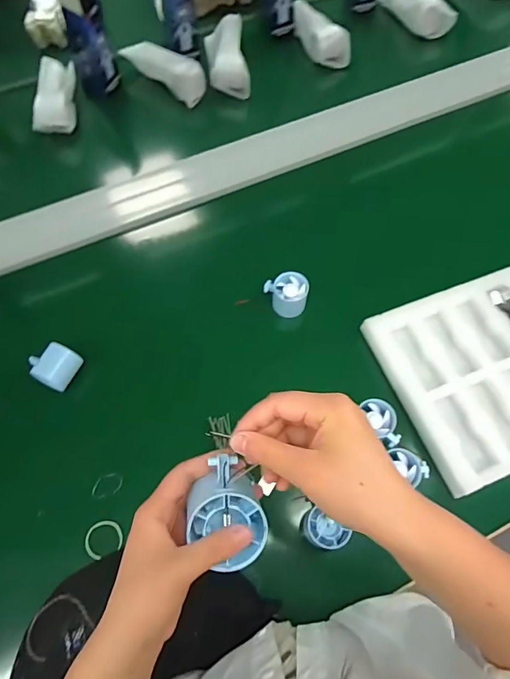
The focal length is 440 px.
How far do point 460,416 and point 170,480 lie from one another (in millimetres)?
481

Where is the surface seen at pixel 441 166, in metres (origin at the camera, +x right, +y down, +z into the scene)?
(0.435, -0.404, 1.042)

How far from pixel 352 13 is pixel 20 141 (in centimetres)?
88.7

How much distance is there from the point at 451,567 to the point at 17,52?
5.149 ft

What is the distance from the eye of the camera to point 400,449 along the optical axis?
0.58 metres

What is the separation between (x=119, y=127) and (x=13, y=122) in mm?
272

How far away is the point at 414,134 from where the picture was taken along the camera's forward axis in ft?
3.27

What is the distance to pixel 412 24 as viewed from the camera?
1.07 meters

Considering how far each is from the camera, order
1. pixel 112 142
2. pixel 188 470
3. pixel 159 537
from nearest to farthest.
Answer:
pixel 159 537 < pixel 188 470 < pixel 112 142

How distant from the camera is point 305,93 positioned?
1162 millimetres

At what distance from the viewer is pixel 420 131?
996 millimetres

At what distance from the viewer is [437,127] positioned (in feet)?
3.27

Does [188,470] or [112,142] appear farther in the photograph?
[112,142]

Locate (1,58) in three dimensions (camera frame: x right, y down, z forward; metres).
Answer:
(-0.680, -0.751, 1.206)

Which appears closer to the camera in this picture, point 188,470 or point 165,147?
point 188,470

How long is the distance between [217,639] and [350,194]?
905mm

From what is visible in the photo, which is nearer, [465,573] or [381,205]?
[465,573]

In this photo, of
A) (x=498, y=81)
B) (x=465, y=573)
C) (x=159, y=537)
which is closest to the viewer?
(x=465, y=573)

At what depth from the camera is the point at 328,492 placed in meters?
0.24

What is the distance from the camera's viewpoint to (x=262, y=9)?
1100 millimetres

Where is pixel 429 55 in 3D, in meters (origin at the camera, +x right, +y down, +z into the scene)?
(0.448, -0.728, 1.154)

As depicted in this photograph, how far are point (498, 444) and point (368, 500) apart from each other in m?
0.46

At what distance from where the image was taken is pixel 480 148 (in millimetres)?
1031
